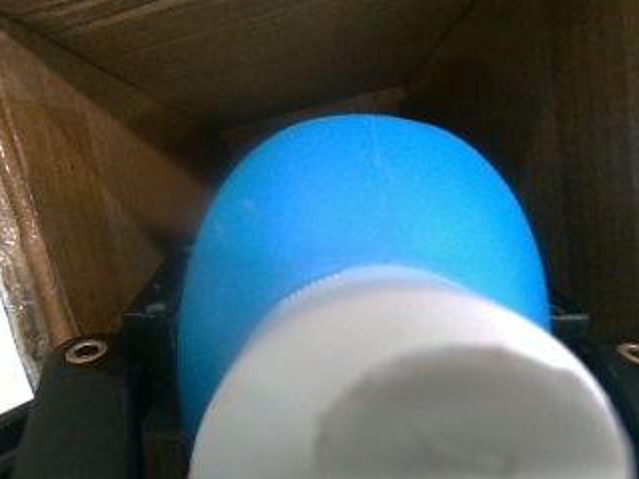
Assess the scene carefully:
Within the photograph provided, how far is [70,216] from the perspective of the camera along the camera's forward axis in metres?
0.075

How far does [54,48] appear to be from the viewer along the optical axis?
0.244 feet

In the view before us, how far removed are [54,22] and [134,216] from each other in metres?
0.042

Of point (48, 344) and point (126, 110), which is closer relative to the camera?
point (48, 344)

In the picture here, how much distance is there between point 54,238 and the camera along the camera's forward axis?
2.74 inches

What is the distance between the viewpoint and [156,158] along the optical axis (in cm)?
11.8

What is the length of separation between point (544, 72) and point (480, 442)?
7.2 centimetres

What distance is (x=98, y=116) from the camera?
0.291ft

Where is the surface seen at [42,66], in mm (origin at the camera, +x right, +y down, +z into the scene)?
(-47, -30, 71)

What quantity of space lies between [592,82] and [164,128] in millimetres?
102

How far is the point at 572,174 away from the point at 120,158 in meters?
0.094

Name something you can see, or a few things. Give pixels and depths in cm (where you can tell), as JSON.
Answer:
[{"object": "brown-lined cardboard box", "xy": [48, 200], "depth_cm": 6.9}, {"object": "blue bottle", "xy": [368, 230]}, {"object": "white screw cap", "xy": [408, 390], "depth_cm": 5.1}]

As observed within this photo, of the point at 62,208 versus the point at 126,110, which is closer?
the point at 62,208

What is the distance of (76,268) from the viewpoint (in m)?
0.075

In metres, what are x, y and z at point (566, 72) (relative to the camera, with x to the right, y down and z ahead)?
(0.045, -0.030, 0.081)

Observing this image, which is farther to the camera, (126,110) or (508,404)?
(126,110)

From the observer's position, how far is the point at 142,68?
9.3 centimetres

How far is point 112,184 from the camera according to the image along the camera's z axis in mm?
91
